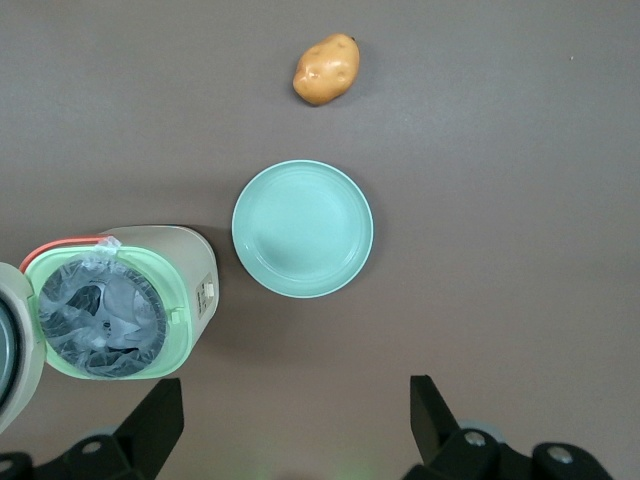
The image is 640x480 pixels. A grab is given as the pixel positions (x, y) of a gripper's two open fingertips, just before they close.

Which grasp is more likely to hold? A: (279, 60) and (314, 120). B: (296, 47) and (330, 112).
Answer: B

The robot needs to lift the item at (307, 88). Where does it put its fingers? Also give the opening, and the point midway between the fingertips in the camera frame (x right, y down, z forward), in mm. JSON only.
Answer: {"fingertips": [[310, 40], [343, 103]], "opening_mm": 86, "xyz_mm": [3, -215, 491]}

